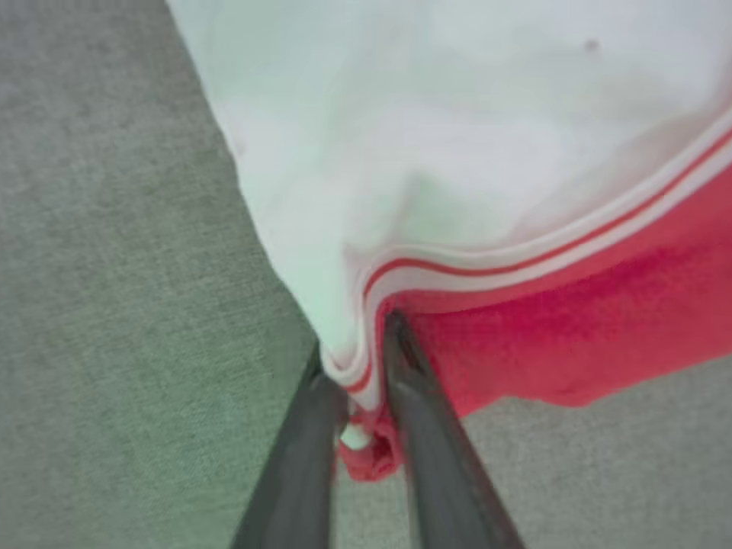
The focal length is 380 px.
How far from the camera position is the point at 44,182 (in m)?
0.10

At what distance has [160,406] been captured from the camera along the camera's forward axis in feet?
0.36

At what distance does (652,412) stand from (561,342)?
0.05m

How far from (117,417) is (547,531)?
0.15 meters

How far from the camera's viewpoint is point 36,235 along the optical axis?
0.334ft

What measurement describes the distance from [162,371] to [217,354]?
0.056ft

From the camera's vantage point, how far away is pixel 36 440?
11.2 centimetres

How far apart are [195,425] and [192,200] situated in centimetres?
6.6

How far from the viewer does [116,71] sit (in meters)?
0.10

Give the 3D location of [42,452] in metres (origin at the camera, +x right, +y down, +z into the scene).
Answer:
(-0.099, 0.055, 0.112)

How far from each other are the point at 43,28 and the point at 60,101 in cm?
2.0

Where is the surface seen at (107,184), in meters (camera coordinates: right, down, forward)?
(-0.071, -0.024, 0.100)

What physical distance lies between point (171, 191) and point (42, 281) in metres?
0.05

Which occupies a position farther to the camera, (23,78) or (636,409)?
(636,409)

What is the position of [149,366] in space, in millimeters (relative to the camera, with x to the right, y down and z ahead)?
(-63, 27, 108)

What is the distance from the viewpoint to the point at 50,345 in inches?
4.20

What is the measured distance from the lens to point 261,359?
0.359ft

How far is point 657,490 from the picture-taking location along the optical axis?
0.426 feet

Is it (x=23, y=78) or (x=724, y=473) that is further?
(x=724, y=473)

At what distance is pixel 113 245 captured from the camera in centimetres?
10.3
